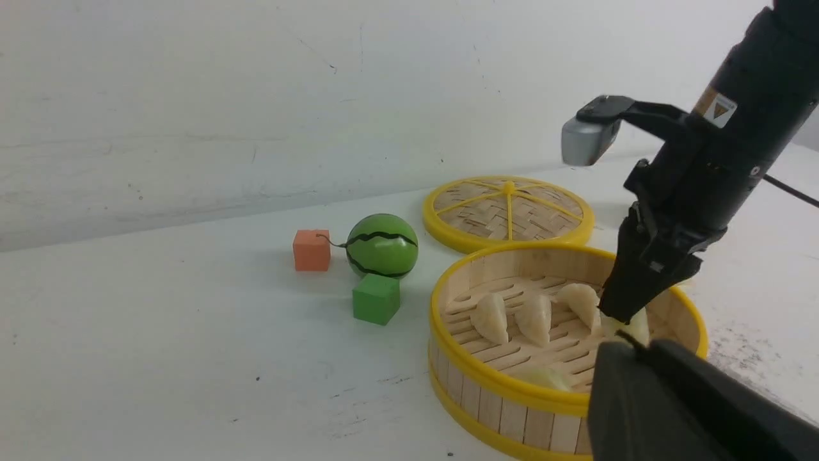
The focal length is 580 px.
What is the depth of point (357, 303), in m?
0.547
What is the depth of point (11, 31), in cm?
56.4
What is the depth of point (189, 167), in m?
0.694
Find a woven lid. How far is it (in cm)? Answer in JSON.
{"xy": [473, 207], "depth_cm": 71.3}
